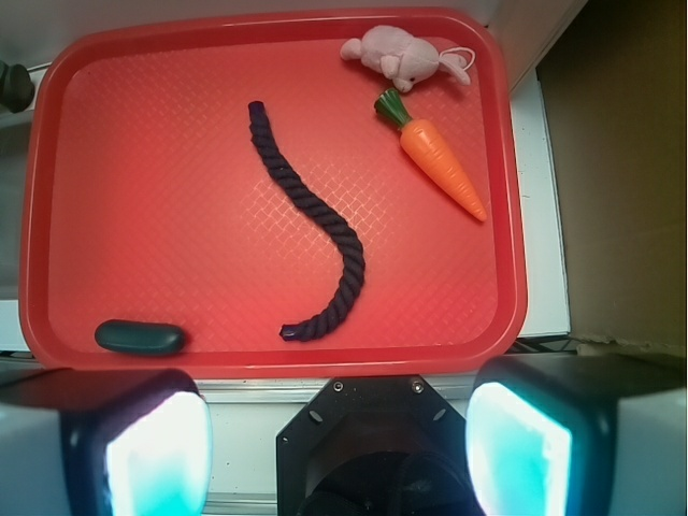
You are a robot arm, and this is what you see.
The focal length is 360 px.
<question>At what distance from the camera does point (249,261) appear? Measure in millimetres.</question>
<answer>299 millimeters.</answer>
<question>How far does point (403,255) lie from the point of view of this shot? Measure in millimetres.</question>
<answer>296 millimeters.</answer>
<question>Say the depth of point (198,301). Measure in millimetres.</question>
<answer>298 millimeters.</answer>
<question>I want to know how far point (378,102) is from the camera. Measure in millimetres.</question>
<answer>292 millimeters.</answer>
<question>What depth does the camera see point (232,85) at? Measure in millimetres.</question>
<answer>314 millimeters.</answer>
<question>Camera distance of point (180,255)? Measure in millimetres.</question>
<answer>301 millimeters.</answer>
